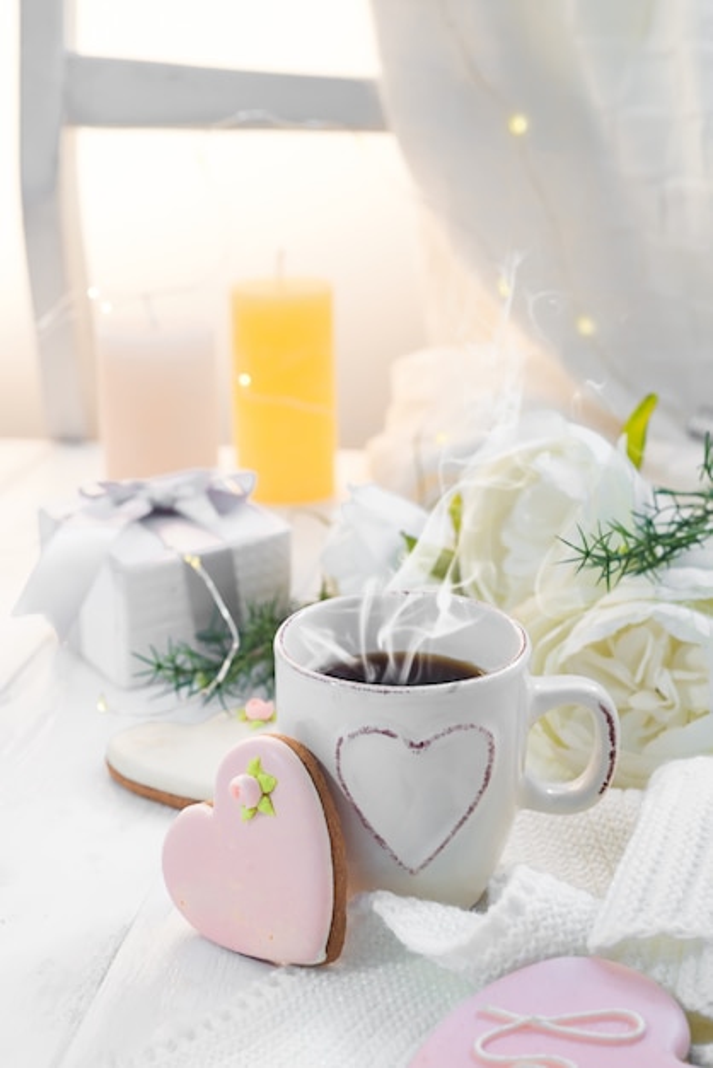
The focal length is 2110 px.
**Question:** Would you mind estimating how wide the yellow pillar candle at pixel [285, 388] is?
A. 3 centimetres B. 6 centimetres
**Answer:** B

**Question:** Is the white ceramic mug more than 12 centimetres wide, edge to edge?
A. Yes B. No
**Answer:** B

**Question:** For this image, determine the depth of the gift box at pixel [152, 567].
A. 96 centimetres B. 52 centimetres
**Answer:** A

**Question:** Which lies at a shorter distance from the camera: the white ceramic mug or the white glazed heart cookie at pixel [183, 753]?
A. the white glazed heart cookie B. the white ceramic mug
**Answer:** B

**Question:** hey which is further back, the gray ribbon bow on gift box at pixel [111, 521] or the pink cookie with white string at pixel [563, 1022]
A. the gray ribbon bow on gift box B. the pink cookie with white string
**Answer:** A

